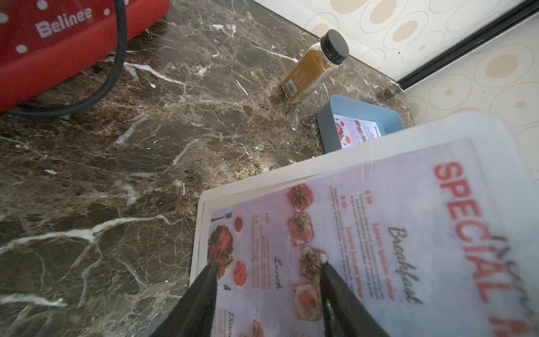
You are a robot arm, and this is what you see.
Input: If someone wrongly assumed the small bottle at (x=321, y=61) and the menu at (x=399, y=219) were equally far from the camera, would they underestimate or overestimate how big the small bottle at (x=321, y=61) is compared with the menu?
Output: underestimate
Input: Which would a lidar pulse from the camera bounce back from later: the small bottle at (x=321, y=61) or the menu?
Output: the small bottle
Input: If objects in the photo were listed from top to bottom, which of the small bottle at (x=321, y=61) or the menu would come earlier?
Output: the small bottle
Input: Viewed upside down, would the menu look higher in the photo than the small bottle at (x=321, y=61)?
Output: yes
